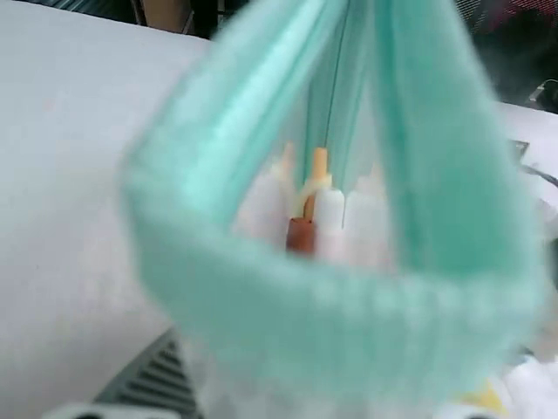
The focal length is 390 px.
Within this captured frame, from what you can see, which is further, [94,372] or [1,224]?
[1,224]

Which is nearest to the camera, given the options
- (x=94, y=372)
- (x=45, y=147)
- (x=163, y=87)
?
(x=94, y=372)

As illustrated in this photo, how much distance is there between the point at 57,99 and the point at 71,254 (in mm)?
173

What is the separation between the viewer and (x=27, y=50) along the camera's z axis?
0.400 meters

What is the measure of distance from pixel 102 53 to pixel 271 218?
27.0cm

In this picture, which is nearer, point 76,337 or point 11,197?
point 76,337

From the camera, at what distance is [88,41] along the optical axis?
42.8 cm

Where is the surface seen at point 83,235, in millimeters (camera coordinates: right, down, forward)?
(-139, 18, 279)

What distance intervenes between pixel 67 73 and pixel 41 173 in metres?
0.135

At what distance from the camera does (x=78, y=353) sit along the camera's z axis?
229 millimetres

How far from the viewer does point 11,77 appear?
0.370m

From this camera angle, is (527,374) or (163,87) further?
(163,87)

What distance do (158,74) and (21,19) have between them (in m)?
0.174

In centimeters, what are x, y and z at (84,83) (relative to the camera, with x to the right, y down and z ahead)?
(-18.9, -12.3, 38.4)

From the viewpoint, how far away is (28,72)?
0.378 metres

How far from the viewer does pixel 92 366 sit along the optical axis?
0.226 metres

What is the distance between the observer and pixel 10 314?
0.237 meters

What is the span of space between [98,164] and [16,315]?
0.435 ft

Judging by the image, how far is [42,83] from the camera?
14.66 inches

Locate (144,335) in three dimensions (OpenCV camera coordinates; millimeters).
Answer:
(-83, 77, 242)

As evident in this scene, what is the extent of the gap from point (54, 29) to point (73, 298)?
13.08 inches

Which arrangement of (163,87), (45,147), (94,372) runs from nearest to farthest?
(94,372) → (45,147) → (163,87)

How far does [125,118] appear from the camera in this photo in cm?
36.3
